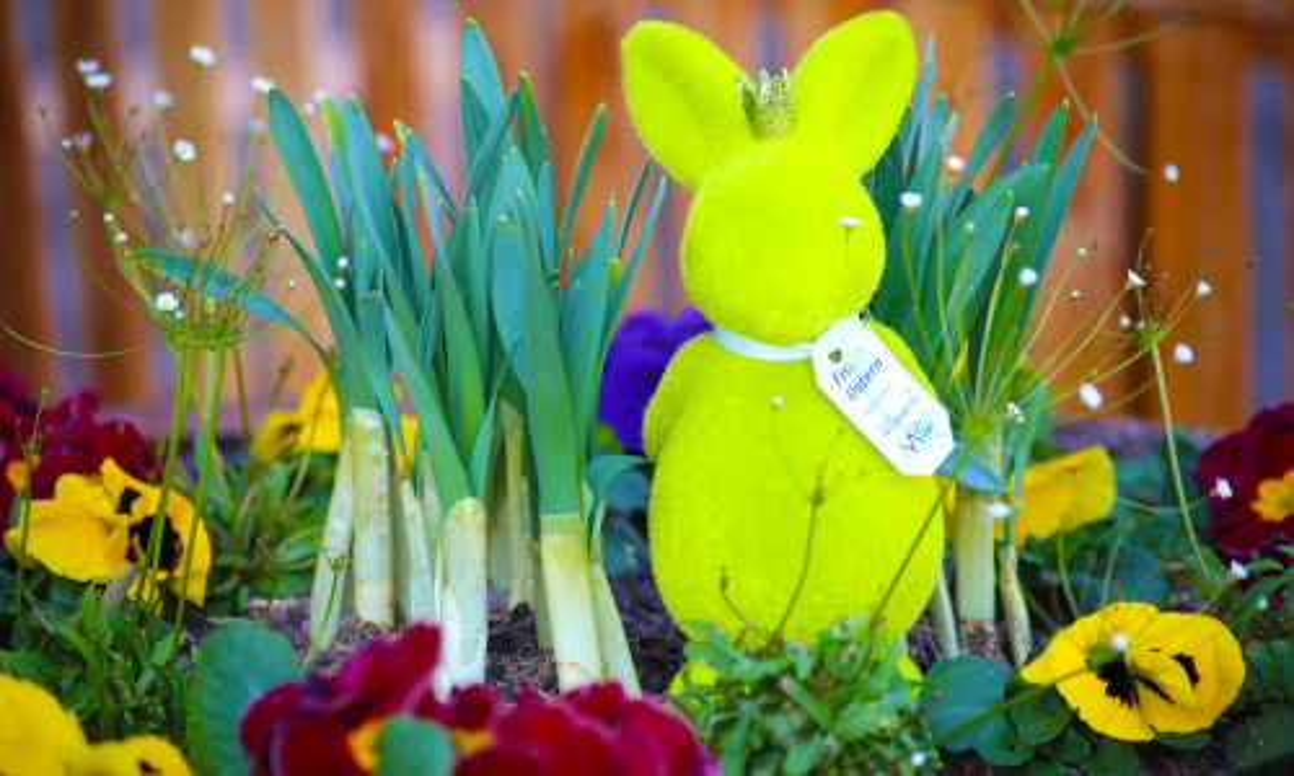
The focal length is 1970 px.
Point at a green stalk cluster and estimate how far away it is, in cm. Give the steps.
Position in the image: (464, 373)
Opposite edges: (469, 21), (480, 679)
Apparent span = √((480 − 469)² + (679 − 21)²) = 658 px
Physical span ≈ 19.5 cm
Distance from the camera = focal length × physical span / apparent span = 1970 × 19.5 / 658 = 58.4 cm
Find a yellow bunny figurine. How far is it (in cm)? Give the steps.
Position in the image: (767, 319)
Opposite edges: (767, 76), (788, 635)
Apparent span = √((788 − 767)² + (635 − 76)²) = 559 px
Physical span ≈ 15.5 cm
Distance from the camera = focal length × physical span / apparent span = 1970 × 15.5 / 559 = 54.6 cm
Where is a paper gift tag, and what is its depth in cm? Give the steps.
Position in the image: (881, 397)
Opposite edges: (826, 332), (938, 466)
Apparent span = √((938 − 826)² + (466 − 332)²) = 175 px
Physical span ≈ 4.8 cm
Distance from the camera = focal length × physical span / apparent span = 1970 × 4.8 / 175 = 54.0 cm
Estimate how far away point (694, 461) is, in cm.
54.8
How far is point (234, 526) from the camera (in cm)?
69.0
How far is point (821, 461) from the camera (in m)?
0.539
